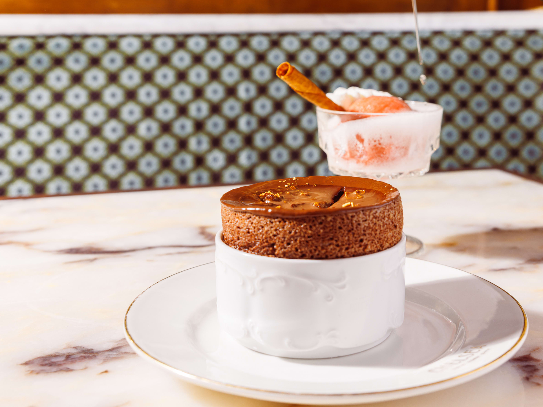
what is distance between the white ceramic ramekin at column 309, row 300 and the glass dessert bowl at column 380, row 141
(Unit: cm)
~24.3 cm

Distance of the chocolate souffle from the lens in cm?
~43.4 cm

At what distance from the camera does the rolled wafer cookie appear in cm?
~65.4 cm

